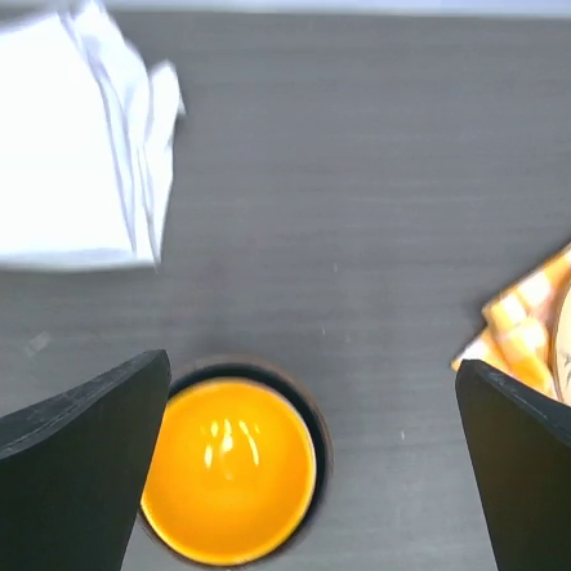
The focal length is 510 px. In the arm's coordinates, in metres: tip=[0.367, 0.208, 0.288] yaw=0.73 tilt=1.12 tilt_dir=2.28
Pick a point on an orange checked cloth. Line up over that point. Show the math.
Orange checked cloth: pixel (513, 342)
Spot straight below the gripper: (300, 405)
Error right in the picture ≈ 0.173 m
Error up in the picture ≈ 0.055 m
Picture right, in the arm's axes = (cos(yaw), sin(yaw)) = (cos(0.73), sin(0.73)) = (0.745, 0.667)
Picture up, in the arm's axes = (-sin(yaw), cos(yaw)) = (-0.667, 0.745)
Move = error right * picture right + error up * picture up = 0.173 * (0.745, 0.667) + 0.055 * (-0.667, 0.745) = (0.092, 0.156) m
New position = tip + move = (0.367, 0.208) + (0.092, 0.156) = (0.459, 0.364) m
Distance to move = sqrt(0.092^2 + 0.156^2) = 0.181 m
Lined up before the move (within 0.02 m)? 0.181 >= 0.02, so no
